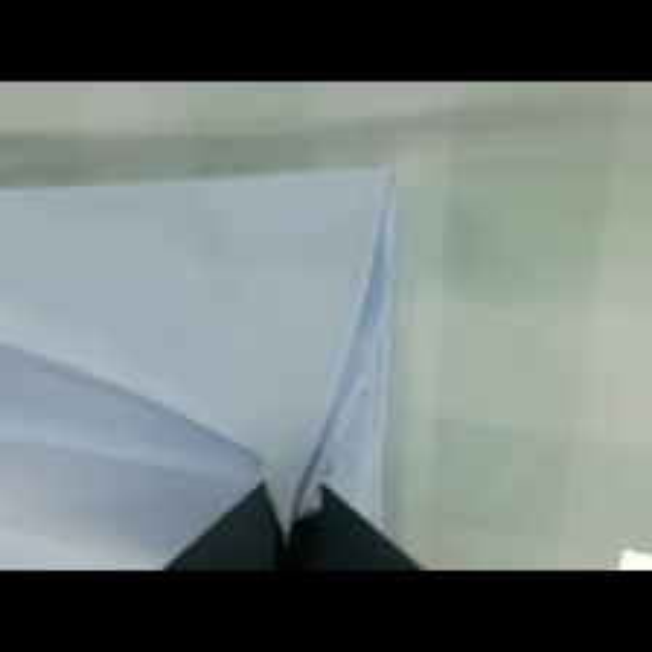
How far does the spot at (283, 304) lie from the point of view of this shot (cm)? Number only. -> 22.1
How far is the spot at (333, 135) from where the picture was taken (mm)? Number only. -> 194
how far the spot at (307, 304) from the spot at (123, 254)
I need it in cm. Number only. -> 6.7
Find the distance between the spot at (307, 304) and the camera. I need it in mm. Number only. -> 219
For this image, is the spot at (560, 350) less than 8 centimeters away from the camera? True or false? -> False.
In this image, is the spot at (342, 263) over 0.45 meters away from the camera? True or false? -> False.
